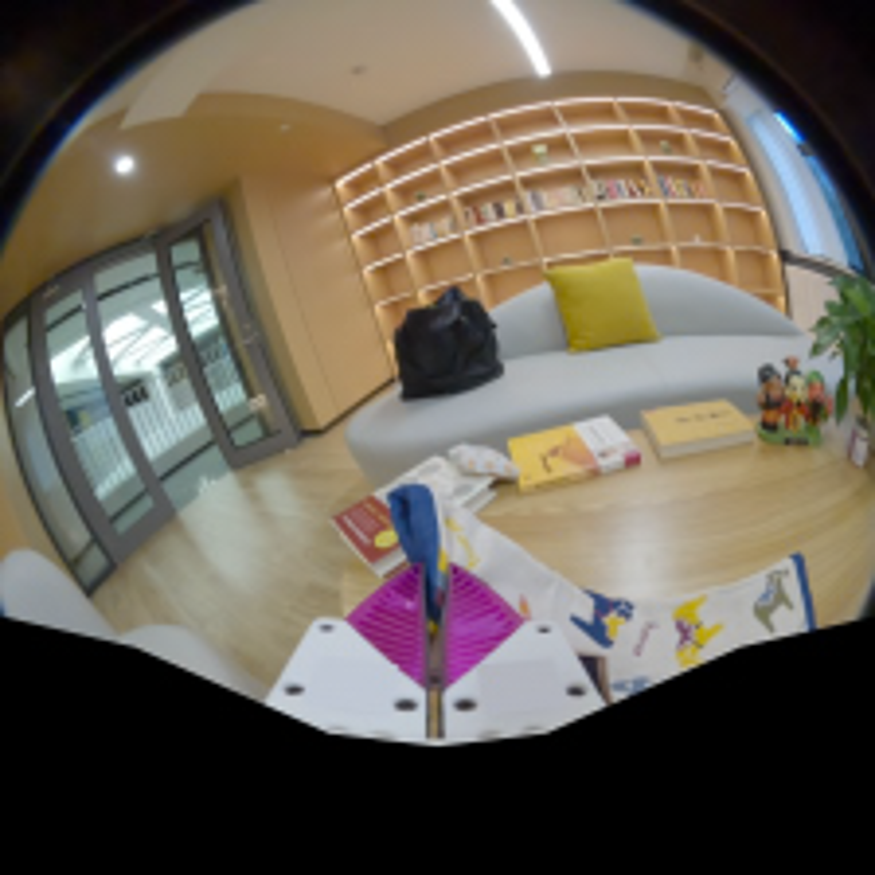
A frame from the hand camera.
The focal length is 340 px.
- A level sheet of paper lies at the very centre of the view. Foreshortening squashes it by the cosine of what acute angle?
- 65 deg.
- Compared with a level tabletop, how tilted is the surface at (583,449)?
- 1 deg.
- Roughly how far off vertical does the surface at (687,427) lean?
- 89 deg.
